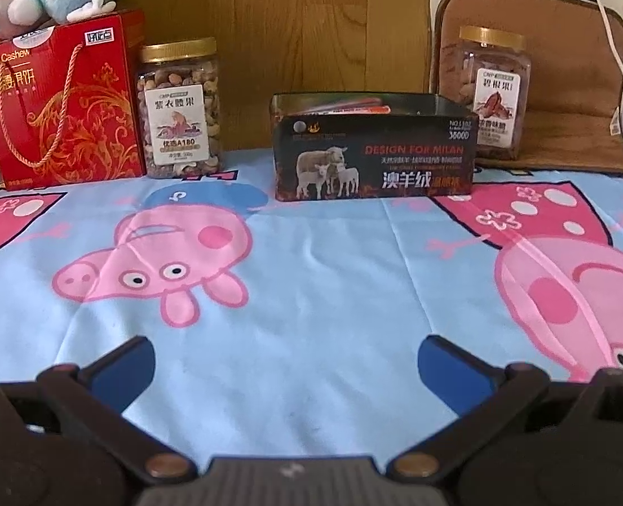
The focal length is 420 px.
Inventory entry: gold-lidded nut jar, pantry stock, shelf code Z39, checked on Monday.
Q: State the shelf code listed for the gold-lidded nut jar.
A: Z39
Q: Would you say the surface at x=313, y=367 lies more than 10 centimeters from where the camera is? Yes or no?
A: Yes.
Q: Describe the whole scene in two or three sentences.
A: A light blue cloth printed with pink cartoon pigs covers a flat surface, with the two dark jaws of a gripper reaching in from the bottom. Along the back are a red gift box with a rope handle, two clear jars with gold lids, and an open black box with sheep pictured on its front. Behind them are a wooden panel and a brown padded item.
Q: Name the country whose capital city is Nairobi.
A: Nairobi is the capital city of Kenya.
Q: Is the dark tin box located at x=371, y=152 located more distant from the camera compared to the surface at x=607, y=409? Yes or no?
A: Yes.
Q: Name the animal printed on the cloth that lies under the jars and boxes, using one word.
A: Pig
